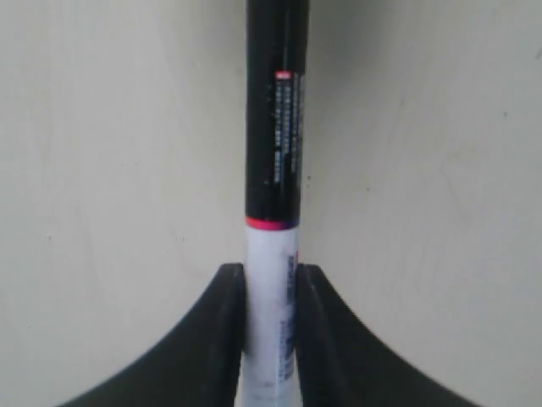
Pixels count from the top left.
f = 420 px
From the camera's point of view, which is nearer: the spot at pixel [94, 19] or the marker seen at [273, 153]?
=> The marker seen at [273, 153], by the look of it.
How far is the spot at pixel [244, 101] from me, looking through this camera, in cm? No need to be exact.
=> It's roughly 14 cm from the lens.
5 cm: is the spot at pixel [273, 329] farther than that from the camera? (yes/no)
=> Yes
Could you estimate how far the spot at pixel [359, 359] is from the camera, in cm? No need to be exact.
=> I'd estimate 7 cm.
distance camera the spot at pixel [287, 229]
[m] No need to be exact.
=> The depth is 0.10 m.
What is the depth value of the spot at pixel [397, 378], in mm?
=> Depth: 66 mm.
